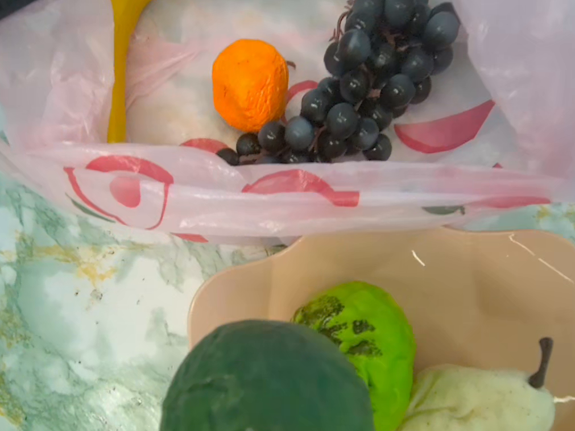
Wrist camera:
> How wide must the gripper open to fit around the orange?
About 4.6 centimeters
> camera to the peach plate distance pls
About 21.1 centimeters
